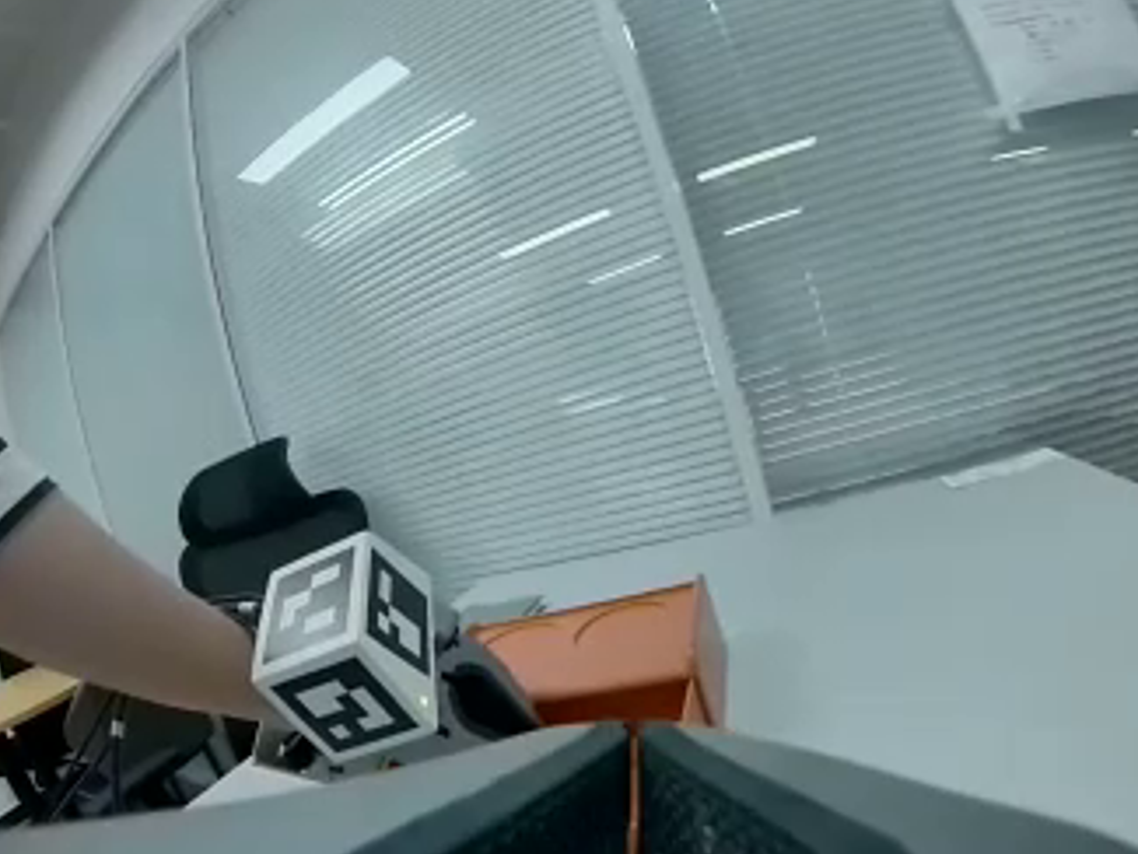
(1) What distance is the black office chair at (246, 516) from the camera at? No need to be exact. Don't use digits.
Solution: Nine hundred fifty-eight millimetres.
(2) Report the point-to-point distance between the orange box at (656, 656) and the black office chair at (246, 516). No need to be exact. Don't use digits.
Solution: One thousand millimetres.
